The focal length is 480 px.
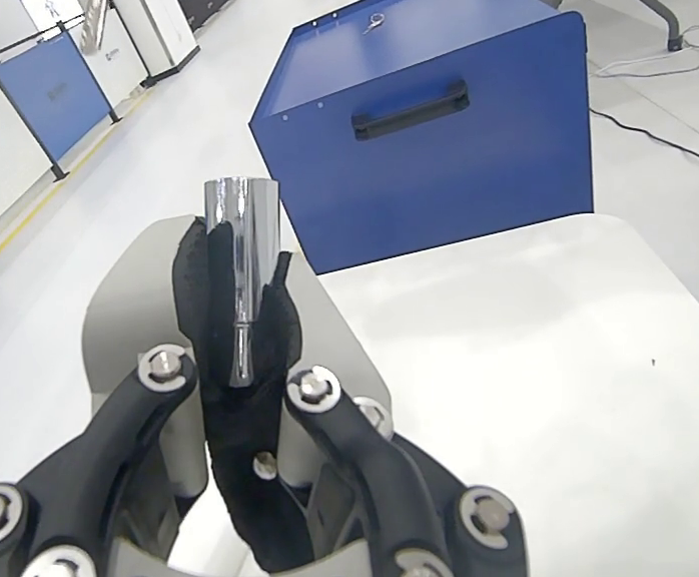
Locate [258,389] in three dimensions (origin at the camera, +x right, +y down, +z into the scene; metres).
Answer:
(-0.021, 0.023, 0.111)

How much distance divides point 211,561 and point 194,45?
23.989 feet

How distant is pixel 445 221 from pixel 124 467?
0.68 meters

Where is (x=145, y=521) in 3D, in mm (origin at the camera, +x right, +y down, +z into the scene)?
(-34, 40, 77)

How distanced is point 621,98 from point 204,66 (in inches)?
190.29

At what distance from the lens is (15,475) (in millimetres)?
1338

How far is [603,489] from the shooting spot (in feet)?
1.28

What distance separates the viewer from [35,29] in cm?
488.1

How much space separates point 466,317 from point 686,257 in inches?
43.15

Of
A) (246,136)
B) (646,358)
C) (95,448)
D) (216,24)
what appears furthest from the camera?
(216,24)

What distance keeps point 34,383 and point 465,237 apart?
1.72 metres

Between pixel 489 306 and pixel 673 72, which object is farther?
pixel 673 72

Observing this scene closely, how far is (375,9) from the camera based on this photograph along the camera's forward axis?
1028 mm

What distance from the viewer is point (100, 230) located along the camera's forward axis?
263.7cm

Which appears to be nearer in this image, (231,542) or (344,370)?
(344,370)

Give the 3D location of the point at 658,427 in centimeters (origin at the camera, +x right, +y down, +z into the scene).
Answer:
(23.5, 10.6, 41.5)

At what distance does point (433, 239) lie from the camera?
736mm

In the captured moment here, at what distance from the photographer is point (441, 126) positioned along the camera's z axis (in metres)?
0.64

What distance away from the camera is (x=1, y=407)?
1615 millimetres

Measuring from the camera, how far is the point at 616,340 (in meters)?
0.49

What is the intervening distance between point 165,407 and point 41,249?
326.5cm

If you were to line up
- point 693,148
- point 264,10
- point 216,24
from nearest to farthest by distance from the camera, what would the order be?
point 693,148
point 264,10
point 216,24

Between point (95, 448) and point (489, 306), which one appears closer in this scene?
point (95, 448)
